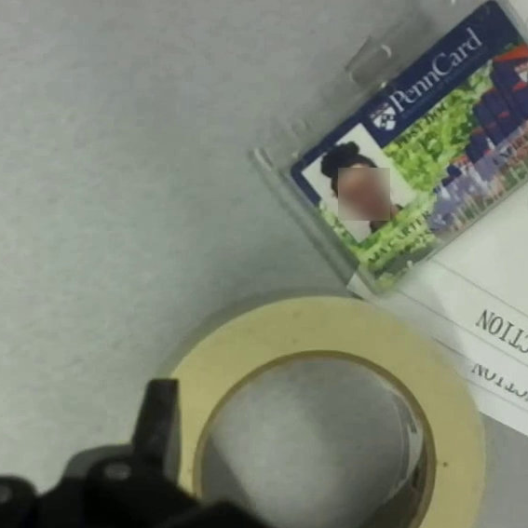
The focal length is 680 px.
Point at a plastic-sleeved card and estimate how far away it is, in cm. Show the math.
Pixel: (476, 115)
Endpoints: (383, 81), (485, 213)
Span in pixels = sqrt((485 - 383)**2 + (213 - 81)**2) = 167 px
Actual span ~ 5.6 cm
Depth = focal length * actual span / span in pixels = 680 * 5.6 / 167 = 22.8 cm
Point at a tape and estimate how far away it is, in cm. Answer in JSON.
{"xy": [290, 330], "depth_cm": 21.4}
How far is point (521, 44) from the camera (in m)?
0.220
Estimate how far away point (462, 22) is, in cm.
21.8
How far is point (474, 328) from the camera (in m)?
0.250
